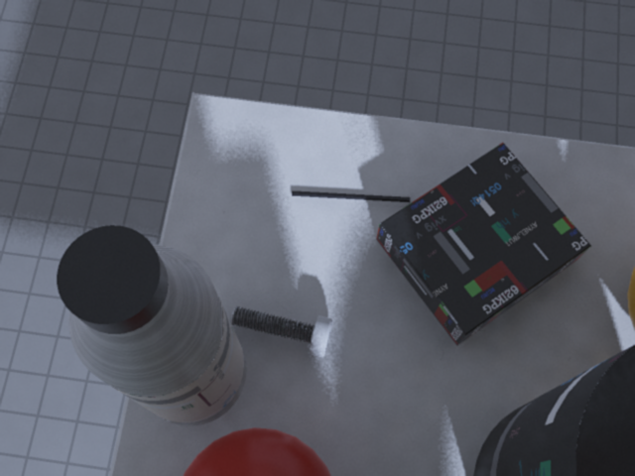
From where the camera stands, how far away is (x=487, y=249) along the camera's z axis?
377 mm

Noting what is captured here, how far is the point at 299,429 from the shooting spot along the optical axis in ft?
1.22

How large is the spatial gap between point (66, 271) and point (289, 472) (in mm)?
131

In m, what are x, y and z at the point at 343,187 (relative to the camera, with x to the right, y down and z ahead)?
(0.014, -0.026, 0.414)

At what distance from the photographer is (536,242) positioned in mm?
378

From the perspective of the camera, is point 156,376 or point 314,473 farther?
point 314,473

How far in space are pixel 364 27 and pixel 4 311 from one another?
699mm

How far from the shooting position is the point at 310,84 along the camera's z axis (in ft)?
4.06

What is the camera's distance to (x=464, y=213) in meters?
0.38

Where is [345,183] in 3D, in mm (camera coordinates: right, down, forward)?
(15, -28, 415)

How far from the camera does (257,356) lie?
38.5cm

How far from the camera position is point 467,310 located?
0.37 meters

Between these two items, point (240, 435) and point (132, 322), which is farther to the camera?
point (240, 435)

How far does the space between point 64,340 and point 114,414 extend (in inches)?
5.00

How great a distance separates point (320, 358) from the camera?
1.261 feet

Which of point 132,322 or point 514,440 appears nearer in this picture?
point 132,322

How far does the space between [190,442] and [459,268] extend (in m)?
0.15

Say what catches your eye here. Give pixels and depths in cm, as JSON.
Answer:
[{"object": "bottle", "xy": [151, 325], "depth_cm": 24.4}]
